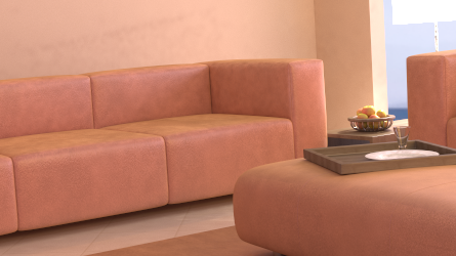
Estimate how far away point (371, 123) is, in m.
4.67
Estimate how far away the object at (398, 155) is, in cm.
309.7
